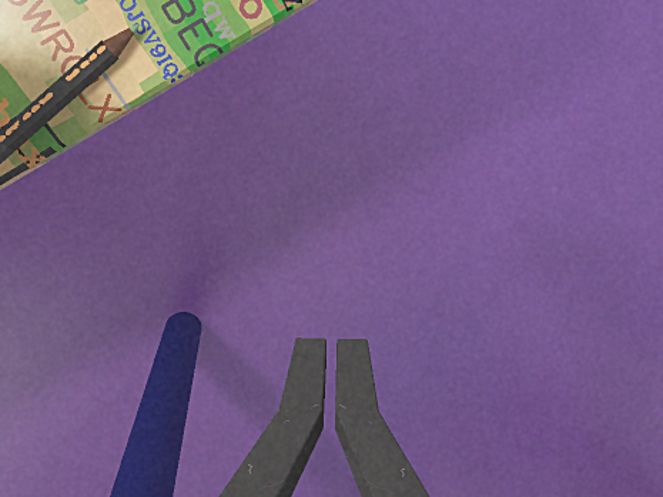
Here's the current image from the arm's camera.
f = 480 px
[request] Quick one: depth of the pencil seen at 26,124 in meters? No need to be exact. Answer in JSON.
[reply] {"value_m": 0.2}
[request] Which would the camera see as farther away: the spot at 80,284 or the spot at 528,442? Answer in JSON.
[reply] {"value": "spot at 528,442"}
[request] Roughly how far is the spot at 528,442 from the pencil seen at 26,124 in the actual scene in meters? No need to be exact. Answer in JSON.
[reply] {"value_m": 1.7}
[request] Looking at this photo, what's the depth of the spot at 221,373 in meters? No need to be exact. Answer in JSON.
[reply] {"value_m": 1.3}
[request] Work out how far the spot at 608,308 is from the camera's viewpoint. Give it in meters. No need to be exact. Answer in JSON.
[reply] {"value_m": 1.4}
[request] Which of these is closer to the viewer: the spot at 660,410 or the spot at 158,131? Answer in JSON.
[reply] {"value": "spot at 158,131"}
